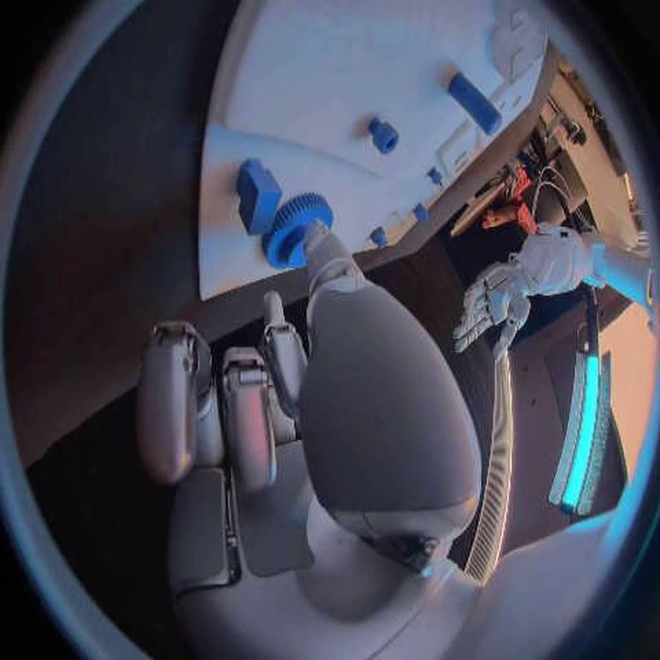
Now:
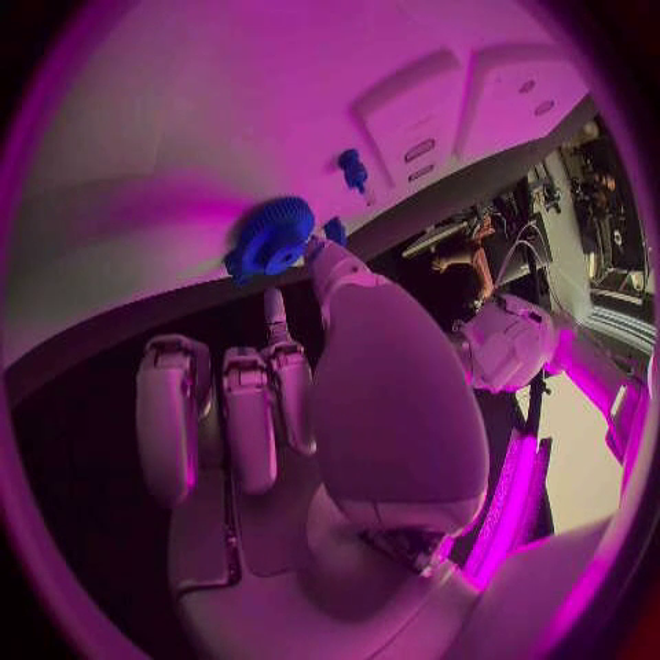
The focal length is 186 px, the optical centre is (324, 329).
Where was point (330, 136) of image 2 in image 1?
[428, 163]
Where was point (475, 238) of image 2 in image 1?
[514, 196]
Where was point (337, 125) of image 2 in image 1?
[431, 158]
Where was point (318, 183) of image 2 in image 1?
[419, 184]
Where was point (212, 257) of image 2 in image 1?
[367, 230]
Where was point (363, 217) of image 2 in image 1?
[432, 200]
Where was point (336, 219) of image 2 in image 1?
[420, 203]
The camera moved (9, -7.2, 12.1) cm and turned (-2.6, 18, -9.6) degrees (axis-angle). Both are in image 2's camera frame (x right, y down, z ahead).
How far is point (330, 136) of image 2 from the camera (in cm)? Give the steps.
Same point in image 1: (428, 163)
Lens distortion: too large to triangulate
Estimated depth: about 7.4 cm
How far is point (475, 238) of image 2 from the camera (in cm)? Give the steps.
Same point in image 1: (514, 196)
Lens distortion: too large to triangulate
Estimated depth: about 109.2 cm
